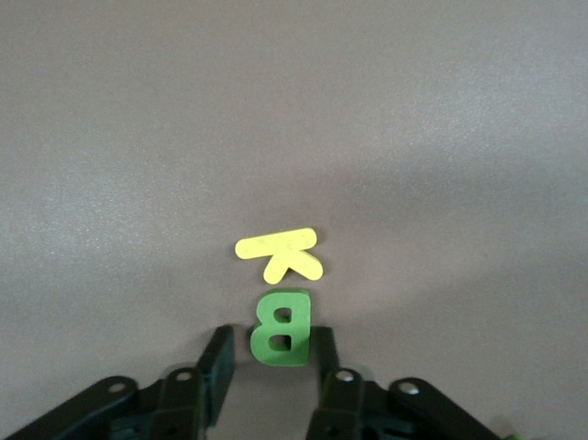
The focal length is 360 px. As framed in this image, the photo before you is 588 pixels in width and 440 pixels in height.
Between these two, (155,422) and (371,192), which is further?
(371,192)

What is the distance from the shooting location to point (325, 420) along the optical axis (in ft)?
0.289

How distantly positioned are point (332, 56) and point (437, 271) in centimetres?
10.2

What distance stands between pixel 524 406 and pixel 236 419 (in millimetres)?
128

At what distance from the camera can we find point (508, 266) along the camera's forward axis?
0.155m

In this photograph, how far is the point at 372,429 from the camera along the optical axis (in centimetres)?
10.6

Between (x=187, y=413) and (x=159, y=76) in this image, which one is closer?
(x=187, y=413)

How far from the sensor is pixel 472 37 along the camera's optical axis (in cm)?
15.1

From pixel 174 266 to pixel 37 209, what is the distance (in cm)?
6.3

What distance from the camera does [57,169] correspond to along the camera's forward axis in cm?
15.3

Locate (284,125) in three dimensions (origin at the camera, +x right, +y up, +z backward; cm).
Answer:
(-0.4, 4.0, -15.3)

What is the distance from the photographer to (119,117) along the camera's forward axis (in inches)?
6.00

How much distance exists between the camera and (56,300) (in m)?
0.156

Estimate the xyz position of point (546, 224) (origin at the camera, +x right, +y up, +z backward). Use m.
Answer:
(0.109, -0.002, -0.154)

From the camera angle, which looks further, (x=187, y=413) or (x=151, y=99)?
(x=151, y=99)

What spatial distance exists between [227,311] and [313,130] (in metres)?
0.086

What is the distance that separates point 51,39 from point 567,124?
0.220 m

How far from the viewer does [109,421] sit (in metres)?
0.100

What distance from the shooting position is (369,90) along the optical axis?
0.152 meters

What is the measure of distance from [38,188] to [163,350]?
88 mm

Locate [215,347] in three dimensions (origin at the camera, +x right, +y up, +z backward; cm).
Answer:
(-3.1, -4.9, -13.9)
